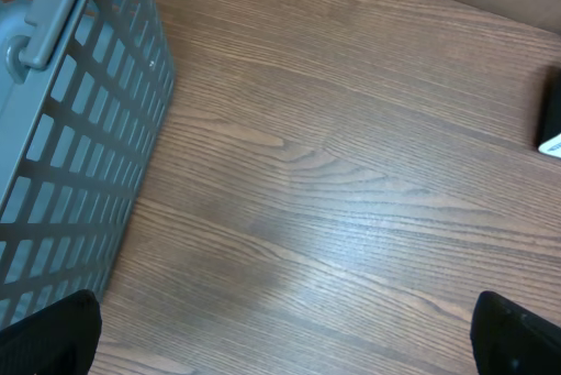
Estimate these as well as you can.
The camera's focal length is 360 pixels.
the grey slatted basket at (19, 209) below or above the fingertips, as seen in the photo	above
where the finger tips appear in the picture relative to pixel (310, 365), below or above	above
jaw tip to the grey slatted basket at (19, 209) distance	17.5 cm
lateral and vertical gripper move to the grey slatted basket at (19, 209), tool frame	14.3 cm left, then 2.6 cm down
